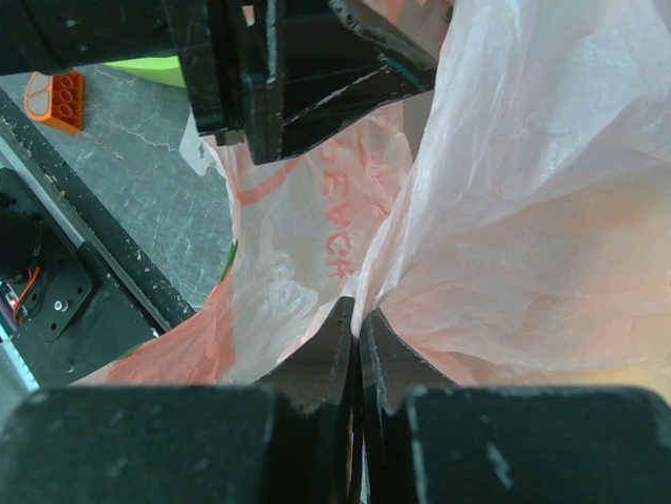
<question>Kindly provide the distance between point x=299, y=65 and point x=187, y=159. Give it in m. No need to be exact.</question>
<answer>0.26</answer>
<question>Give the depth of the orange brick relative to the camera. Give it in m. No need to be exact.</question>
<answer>0.45</answer>
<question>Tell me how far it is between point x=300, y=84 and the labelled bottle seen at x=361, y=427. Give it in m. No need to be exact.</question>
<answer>Labelled bottle not found</answer>
